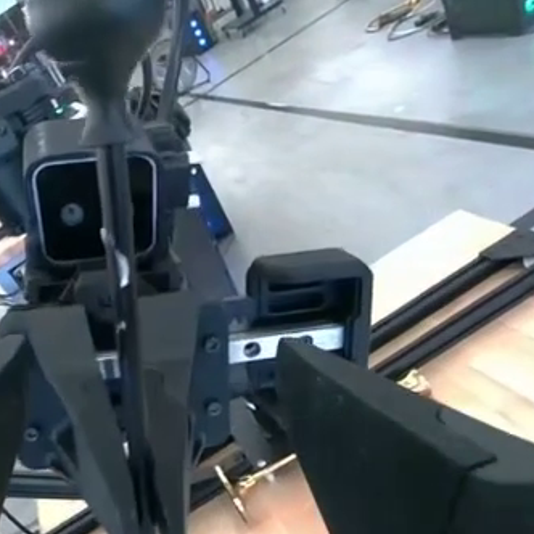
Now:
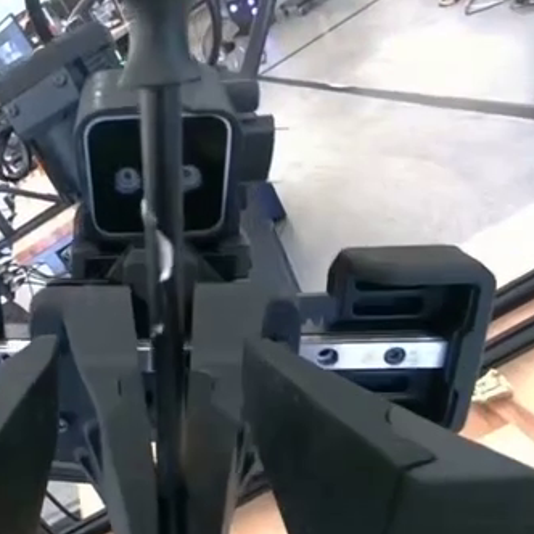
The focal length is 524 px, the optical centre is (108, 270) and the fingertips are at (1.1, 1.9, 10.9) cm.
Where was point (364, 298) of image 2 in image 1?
[276, 297]
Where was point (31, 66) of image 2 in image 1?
out of view
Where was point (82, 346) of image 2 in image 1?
[49, 359]
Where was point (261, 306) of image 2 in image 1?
[195, 311]
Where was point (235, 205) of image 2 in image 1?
[164, 229]
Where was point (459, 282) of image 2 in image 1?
[345, 276]
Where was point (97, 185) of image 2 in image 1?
[45, 220]
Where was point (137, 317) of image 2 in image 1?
[93, 330]
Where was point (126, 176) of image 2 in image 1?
[69, 210]
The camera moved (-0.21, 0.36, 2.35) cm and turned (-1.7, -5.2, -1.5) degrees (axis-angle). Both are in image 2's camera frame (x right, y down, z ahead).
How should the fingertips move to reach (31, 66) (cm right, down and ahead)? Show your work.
Same point in image 1: out of view, so can't triangulate
Estimated depth ≈ 21.1 cm
Right of the camera = (x - centre x) × depth / focal length = (31 - 108) × 21.1 / 524 = -3.1 cm
Down from the camera = (y - centre y) × depth / focal length = (66 - 270) × 21.1 / 524 = -8.2 cm
Offset = (right, down, depth) - fingertips = (-3.1, -8.2, 21.1) - (1.1, 1.9, 10.9) = (-4.2, -10.1, 10.2) cm
Between the fingers? no
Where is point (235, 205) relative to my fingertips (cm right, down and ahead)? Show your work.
Same point in image 1: (164, 229)
Lens distortion: small
Without the rotation = (164, 229) rotated by (1.7, 5.2, 1.5) degrees = (214, 215)
Shift in x = 214 - 235 = -21 px
Pixels from centre = 214 - 108 = 106 px
Depth = (focal length × move right - pixels from centre × move ahead) / shift = (524 × (-0.21) - 106 × 2.35) / (-21) = (-110.04 - 249.1) / (-21) = -359.14 / (-21) = 17.1 cm
Right of the camera = (x - centre x) × depth / focal length = (235 - 108) × 17.1 / 524 = 4.1 cm
Down from the camera = (y - centre y) × depth / focal length = (205 - 270) × 17.1 / 524 = -2.1 cm
Offset = (right, down, depth) - fingertips = (4.1, -2.1, 17.1) - (1.1, 1.9, 10.9) = (3.0, -4.0, 6.2) cm
Between the fingers? no
